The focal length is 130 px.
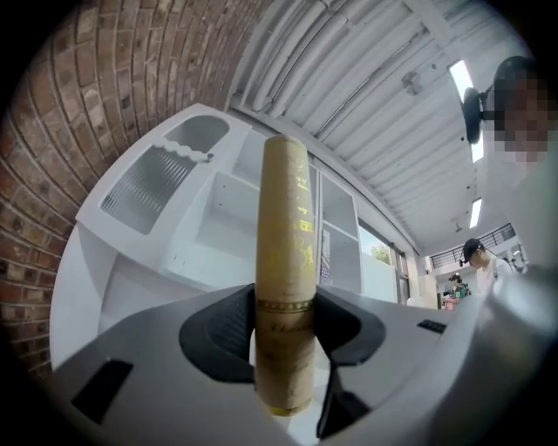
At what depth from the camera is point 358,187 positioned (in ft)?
5.41

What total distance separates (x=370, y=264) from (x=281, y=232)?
2272 mm

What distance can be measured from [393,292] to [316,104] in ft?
10.84

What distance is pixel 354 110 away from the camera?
3.330 ft

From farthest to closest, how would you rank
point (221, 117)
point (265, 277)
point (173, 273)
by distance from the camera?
point (221, 117) → point (173, 273) → point (265, 277)

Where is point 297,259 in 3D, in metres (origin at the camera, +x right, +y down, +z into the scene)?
(0.013, 0.027, 0.093)

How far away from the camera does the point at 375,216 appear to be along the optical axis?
76.14 inches

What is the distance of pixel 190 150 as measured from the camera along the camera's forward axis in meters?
0.33

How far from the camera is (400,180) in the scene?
1.56 meters

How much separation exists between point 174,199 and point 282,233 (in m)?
0.31

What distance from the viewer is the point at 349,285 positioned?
53.0 cm

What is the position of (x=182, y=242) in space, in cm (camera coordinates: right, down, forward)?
(-26.8, 5.6, 31.1)

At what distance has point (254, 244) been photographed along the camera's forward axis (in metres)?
0.59

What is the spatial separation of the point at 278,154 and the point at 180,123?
21.02 inches

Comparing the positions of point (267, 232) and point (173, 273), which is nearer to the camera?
point (267, 232)

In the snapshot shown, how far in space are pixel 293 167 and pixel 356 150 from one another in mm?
1819

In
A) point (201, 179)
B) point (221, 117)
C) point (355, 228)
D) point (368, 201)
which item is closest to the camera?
point (201, 179)

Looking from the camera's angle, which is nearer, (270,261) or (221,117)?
(270,261)

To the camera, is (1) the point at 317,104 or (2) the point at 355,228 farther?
(1) the point at 317,104

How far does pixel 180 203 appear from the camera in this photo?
0.27 m

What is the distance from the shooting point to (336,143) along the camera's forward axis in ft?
4.59

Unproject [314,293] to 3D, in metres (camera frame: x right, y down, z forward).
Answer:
(0.027, 0.056, 0.094)

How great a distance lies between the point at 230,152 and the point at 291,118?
1276 mm
